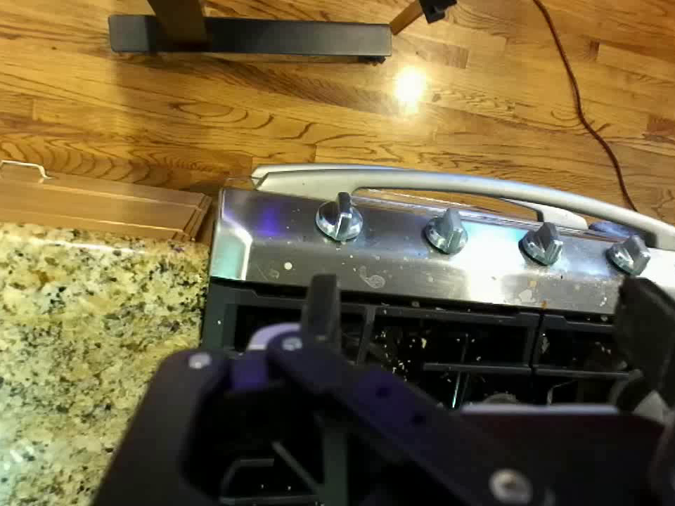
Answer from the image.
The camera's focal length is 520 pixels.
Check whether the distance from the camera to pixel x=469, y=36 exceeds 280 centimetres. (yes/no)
No
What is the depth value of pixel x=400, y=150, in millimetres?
Approx. 1390 millimetres
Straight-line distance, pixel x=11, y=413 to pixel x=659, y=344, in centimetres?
Approx. 57.5 centimetres
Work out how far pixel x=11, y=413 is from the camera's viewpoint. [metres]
Approx. 0.526 metres
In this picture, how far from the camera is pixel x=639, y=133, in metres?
Approx. 1.517 metres
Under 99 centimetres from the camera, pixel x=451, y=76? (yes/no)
No
